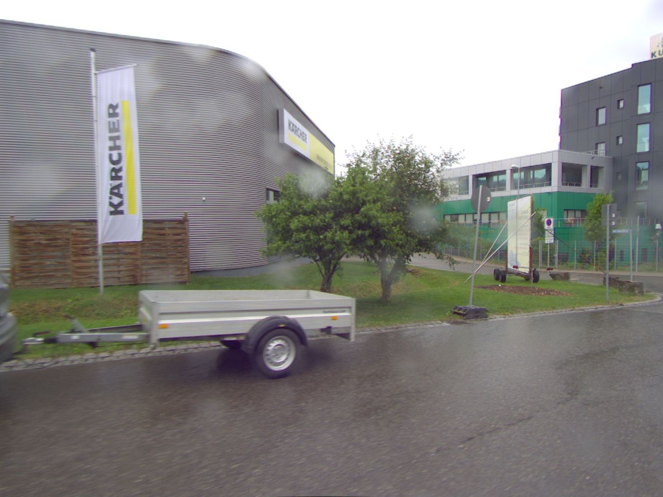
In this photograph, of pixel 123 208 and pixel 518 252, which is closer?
pixel 123 208

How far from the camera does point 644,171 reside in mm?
45577

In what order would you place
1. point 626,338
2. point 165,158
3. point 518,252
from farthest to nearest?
point 518,252 > point 165,158 > point 626,338

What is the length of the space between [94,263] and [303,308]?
8.91m

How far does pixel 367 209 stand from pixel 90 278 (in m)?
8.27

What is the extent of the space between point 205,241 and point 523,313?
416 inches

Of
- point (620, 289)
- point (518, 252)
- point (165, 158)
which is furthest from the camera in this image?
point (518, 252)

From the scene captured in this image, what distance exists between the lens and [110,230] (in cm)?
1003

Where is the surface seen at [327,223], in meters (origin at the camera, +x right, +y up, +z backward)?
(-0.08, 0.53, -9.11)

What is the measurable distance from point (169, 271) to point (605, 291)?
1524 centimetres

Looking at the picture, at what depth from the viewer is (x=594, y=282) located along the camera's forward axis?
18.8 meters

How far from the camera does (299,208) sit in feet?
29.7

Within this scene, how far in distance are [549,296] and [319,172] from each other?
28.7ft

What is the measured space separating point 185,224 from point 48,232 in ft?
11.6

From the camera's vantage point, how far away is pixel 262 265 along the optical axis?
16.7 metres

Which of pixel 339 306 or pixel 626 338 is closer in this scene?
pixel 339 306

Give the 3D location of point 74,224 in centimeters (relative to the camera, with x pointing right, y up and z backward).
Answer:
(-711, 64, -1118)

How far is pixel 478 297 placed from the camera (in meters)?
12.0

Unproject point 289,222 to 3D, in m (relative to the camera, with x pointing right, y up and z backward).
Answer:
(-0.95, 0.55, -9.06)

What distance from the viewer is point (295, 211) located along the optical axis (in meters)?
9.18

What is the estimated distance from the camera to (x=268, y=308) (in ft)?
16.2

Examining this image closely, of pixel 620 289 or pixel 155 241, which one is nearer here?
pixel 155 241

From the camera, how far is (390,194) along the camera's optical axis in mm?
10426
